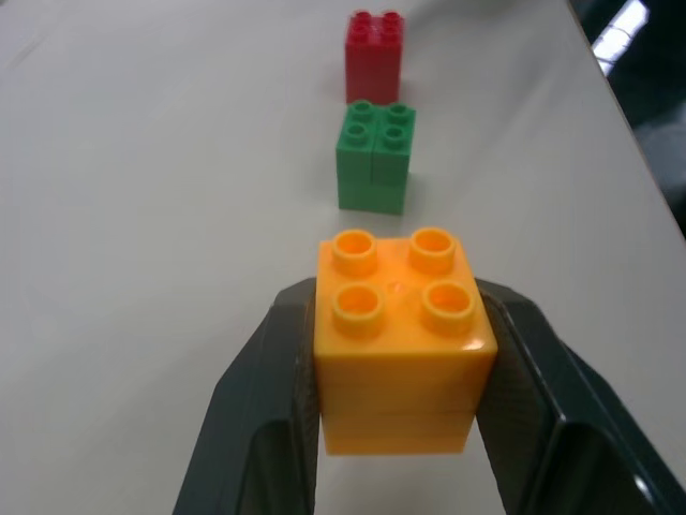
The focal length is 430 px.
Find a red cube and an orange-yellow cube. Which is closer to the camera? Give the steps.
Red cube: at (373, 56), depth ≈ 22.2 cm
Orange-yellow cube: at (402, 337), depth ≈ 7.2 cm
Compare the depths: 7.2 < 22.2
Closer: orange-yellow cube
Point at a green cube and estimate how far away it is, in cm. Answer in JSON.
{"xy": [375, 157], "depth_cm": 17.6}
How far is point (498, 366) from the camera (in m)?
0.071
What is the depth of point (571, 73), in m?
0.261
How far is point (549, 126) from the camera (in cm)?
23.3
